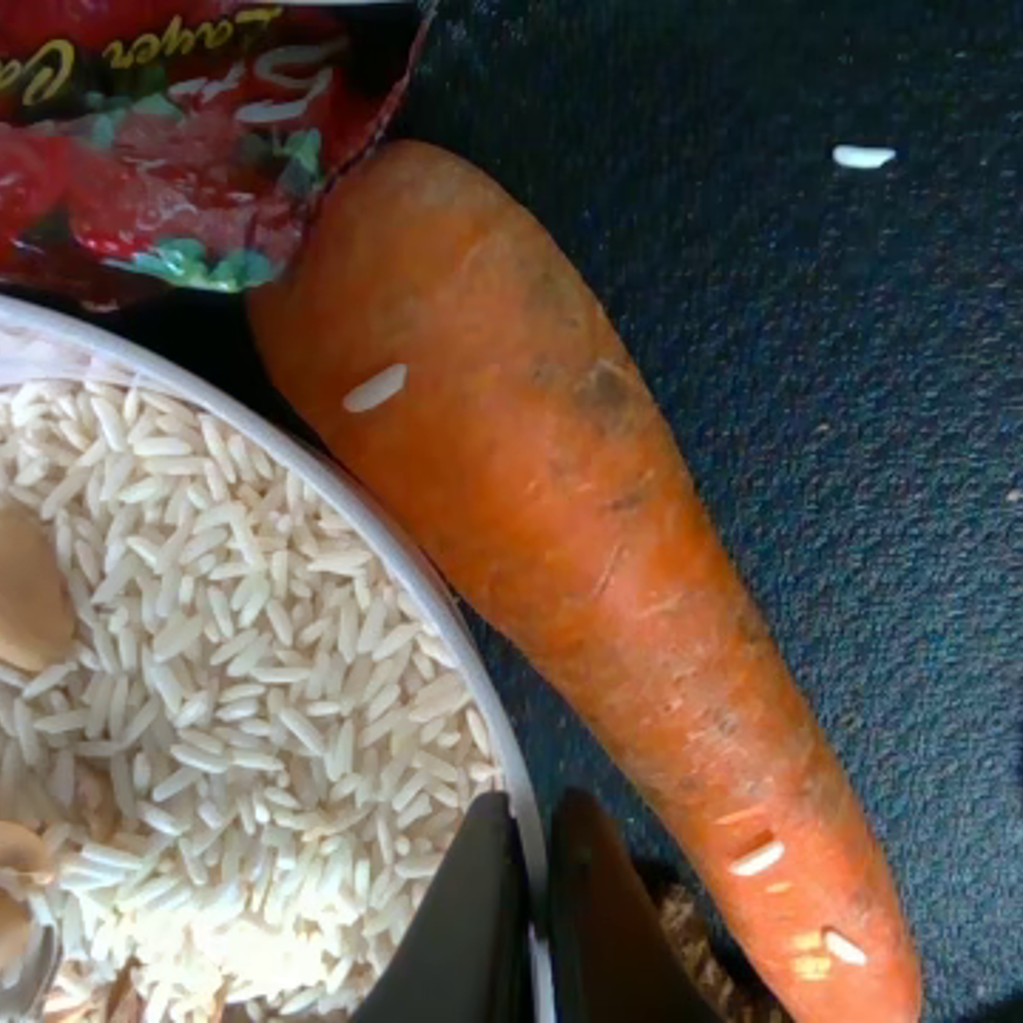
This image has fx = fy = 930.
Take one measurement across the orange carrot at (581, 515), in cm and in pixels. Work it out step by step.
Actual span ≈ 10.1 cm
Endpoints: (326, 205), (896, 899)
Span in the image = √((896 - 326)² + (899 - 205)²) = 898 px
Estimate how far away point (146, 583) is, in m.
0.110
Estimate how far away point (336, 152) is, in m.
0.089
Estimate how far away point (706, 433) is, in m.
0.118
